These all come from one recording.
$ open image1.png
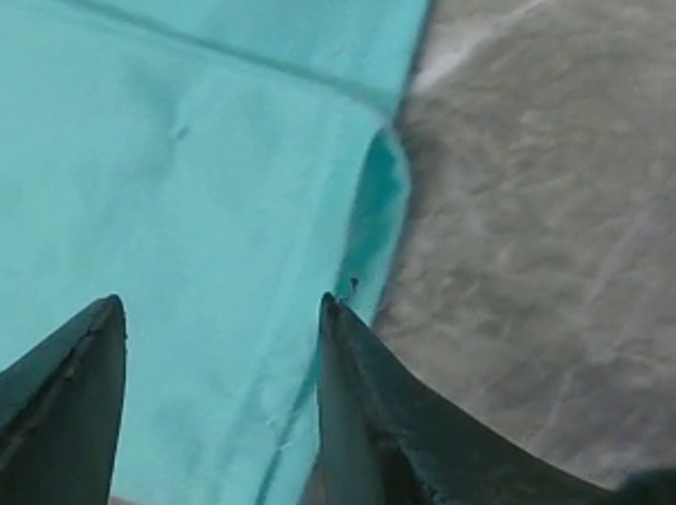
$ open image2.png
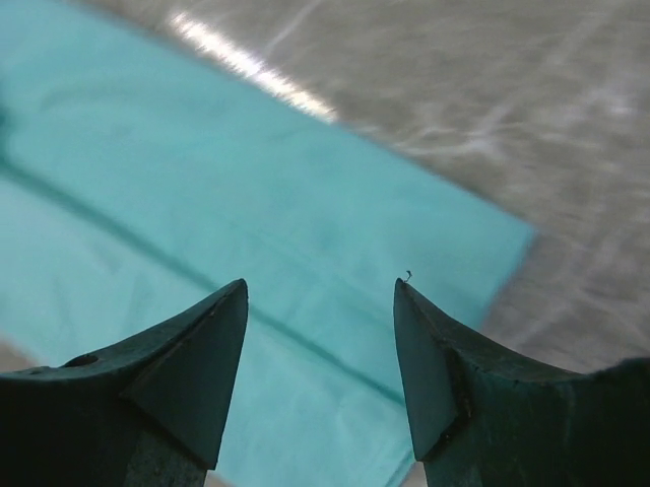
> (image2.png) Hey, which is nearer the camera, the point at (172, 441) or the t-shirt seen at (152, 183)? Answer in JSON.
{"estimate": "point at (172, 441)"}
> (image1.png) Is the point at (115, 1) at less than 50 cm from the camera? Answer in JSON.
{"estimate": true}
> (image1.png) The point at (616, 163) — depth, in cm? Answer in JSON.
{"estimate_cm": 20.6}
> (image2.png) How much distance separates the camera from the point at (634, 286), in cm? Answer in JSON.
{"estimate_cm": 21.6}
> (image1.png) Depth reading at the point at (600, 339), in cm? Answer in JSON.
{"estimate_cm": 21.2}
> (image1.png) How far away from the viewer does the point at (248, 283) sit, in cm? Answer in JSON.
{"estimate_cm": 21.9}
